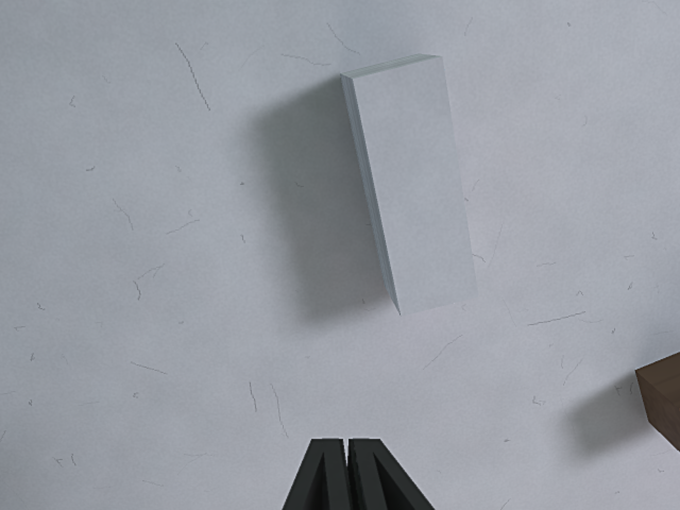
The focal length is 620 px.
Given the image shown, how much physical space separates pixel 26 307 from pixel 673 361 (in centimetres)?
17.2

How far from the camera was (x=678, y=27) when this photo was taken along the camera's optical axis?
0.484ft

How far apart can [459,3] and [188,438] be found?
0.422 feet

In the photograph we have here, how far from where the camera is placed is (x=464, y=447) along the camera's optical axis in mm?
180

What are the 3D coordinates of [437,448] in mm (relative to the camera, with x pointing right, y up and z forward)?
(28, -56, 179)

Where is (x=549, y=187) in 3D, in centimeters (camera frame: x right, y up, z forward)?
(5.2, 1.7, 15.6)

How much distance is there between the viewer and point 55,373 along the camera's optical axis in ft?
0.508

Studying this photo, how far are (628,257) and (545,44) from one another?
61 millimetres

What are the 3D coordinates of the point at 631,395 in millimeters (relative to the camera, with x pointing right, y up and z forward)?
(83, -40, 182)

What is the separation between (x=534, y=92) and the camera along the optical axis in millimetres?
148

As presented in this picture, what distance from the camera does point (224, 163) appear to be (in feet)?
0.470

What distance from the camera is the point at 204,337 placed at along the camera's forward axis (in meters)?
0.157

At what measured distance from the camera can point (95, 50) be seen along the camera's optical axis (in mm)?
131

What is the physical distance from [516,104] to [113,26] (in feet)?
0.305

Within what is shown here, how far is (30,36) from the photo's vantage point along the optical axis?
0.128 metres

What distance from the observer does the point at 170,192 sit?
14.4cm
